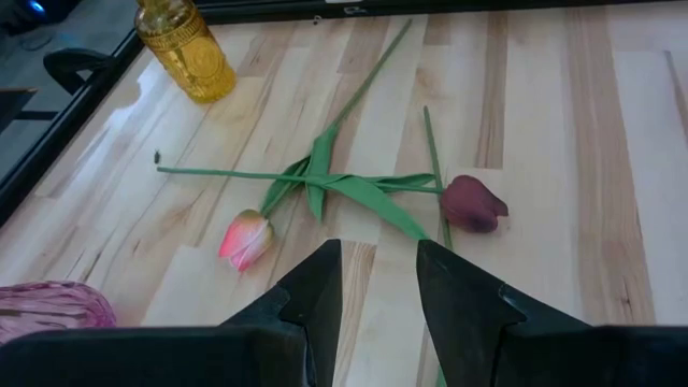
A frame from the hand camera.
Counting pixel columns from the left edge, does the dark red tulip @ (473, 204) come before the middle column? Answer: no
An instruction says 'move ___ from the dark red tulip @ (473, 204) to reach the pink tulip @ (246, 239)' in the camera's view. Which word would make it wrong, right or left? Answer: right
